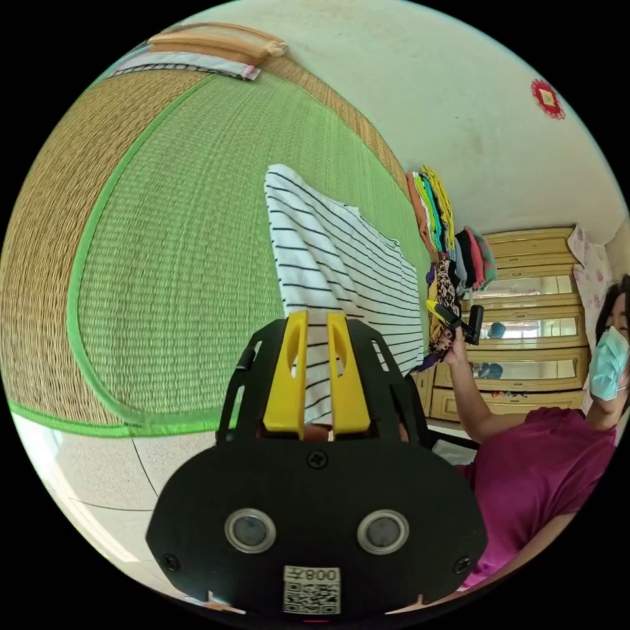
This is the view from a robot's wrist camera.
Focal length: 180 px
Estimate how far from the lens point 419,347 is. Roughly is fine.
Roughly 52 centimeters.
What distance is point 298,220 from the camera at? Roughly is fine.
Roughly 21 centimeters.
Give me the depth of point 340,274. Roughly is fine.
Roughly 26 centimeters.
Estimate the distance between the camera and point 300,252. Roughly is fine.
Roughly 20 centimeters.
Estimate, in the real 3D scene, the distance from point 398,272 to point 300,252. Roughly is fine.
Roughly 33 centimeters.
Distance from camera to point 340,271: does it exceed 41 centimeters? (yes/no)
No.
Which is at less depth: point 172,432 or point 398,272?
Point 172,432.
